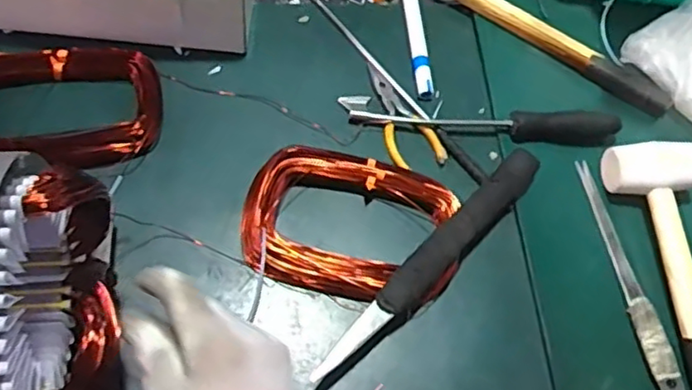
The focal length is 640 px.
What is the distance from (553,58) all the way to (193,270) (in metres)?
0.414

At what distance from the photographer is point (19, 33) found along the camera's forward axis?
2.000 ft

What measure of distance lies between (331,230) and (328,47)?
0.194 m

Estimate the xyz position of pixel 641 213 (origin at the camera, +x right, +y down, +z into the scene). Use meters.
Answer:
(0.267, 0.017, 0.577)

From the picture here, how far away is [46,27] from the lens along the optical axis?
60.2cm

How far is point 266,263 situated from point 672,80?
447mm

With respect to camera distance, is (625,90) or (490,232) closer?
(490,232)

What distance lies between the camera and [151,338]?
0.371m

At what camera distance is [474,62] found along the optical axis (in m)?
0.636

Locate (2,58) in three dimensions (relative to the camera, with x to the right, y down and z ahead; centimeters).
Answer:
(-29.7, -11.8, 55.4)

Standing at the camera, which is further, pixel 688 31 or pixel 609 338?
pixel 688 31

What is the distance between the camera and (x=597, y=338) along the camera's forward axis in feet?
1.713

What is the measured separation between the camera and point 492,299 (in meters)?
0.533

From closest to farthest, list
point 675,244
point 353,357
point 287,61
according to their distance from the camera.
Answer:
1. point 353,357
2. point 675,244
3. point 287,61

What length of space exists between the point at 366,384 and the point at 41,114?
381 millimetres

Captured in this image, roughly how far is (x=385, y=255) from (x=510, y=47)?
0.864 feet

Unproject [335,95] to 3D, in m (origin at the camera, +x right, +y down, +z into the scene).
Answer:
(-0.010, -0.095, 0.611)

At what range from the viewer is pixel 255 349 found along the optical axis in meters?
0.369

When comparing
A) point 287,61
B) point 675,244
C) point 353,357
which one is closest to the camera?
point 353,357

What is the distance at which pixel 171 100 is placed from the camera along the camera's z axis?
1.947 feet

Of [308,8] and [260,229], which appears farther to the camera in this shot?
[308,8]

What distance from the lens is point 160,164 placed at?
1.840ft
